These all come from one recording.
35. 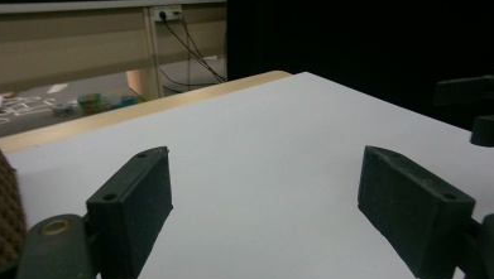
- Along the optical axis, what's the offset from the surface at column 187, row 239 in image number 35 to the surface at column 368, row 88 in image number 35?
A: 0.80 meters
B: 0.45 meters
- A: 0.80 meters
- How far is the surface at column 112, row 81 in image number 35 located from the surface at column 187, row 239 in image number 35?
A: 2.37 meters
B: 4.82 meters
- A: 2.37 meters
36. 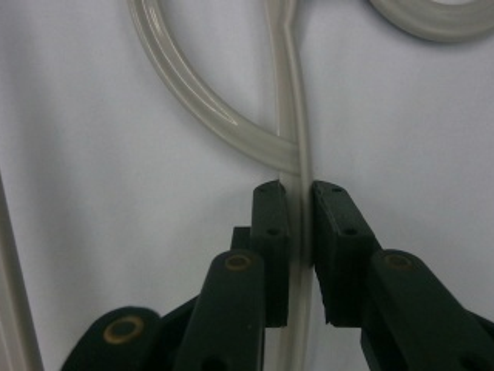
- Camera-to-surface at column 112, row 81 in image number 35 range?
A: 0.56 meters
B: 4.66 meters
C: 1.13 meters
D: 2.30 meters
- D: 2.30 meters
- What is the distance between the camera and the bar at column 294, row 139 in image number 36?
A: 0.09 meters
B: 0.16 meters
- A: 0.09 meters
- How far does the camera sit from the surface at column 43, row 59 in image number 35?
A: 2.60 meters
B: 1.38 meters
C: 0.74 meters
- B: 1.38 meters
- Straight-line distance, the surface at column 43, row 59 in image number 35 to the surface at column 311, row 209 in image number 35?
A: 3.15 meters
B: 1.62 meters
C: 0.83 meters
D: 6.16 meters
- B: 1.62 meters
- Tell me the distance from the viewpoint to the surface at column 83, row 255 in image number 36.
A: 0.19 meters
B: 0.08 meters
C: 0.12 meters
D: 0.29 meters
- C: 0.12 meters
